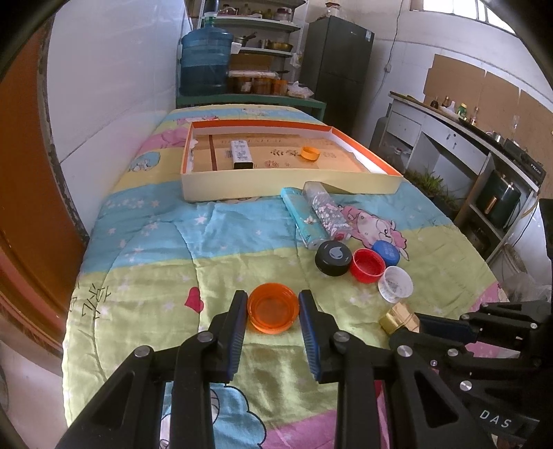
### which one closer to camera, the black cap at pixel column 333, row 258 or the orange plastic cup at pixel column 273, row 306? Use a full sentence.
Of the orange plastic cup at pixel column 273, row 306 and the black cap at pixel column 333, row 258, the one nearer the lens is the orange plastic cup.

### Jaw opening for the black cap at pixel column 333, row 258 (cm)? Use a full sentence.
The black cap at pixel column 333, row 258 has a width of 2.8 centimeters.

